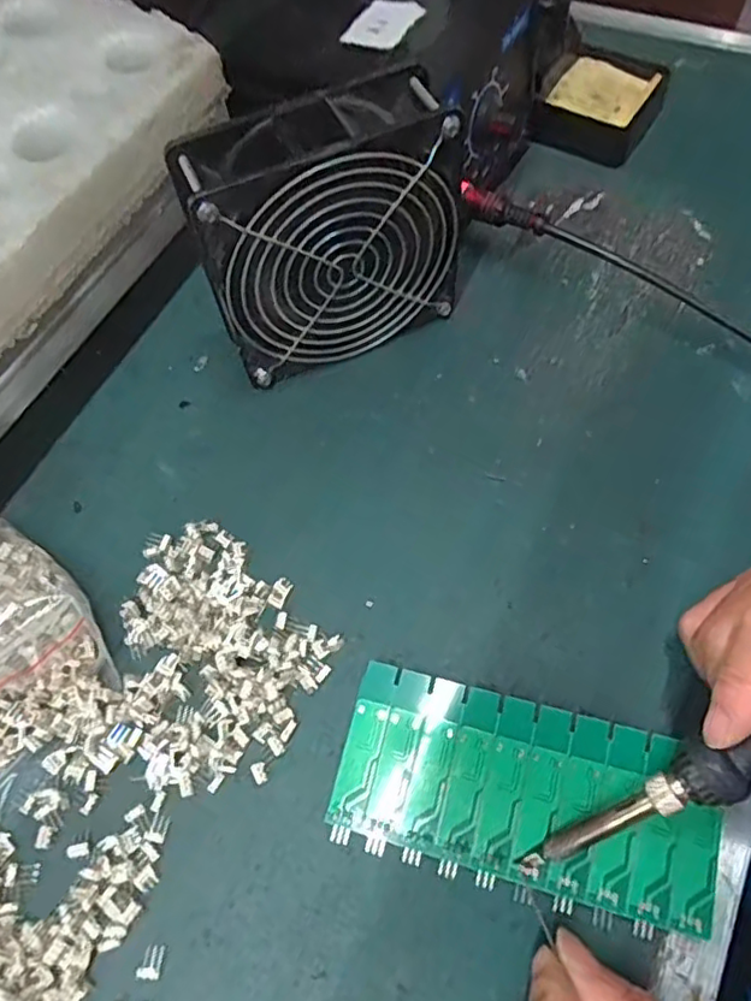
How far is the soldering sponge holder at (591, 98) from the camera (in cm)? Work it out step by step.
Opposite edges: (546, 81), (656, 119)
Physical size ≈ 7.4 cm
Size in pixels = sqrt((656 - 546)^2 + (119 - 81)^2) = 116 px
Focal length ≈ 690 px
Depth = focal length * physical size / size in pixels = 690 * 7.4 / 116 = 44.0 cm
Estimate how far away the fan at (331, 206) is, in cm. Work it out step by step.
Opposite edges: (187, 219), (462, 120)
Physical size ≈ 13.8 cm
Size in pixels = sqrt((462 - 187)^2 + (219 - 120)^2) = 292 px
Depth = focal length * physical size / size in pixels = 690 * 13.8 / 292 = 32.6 cm
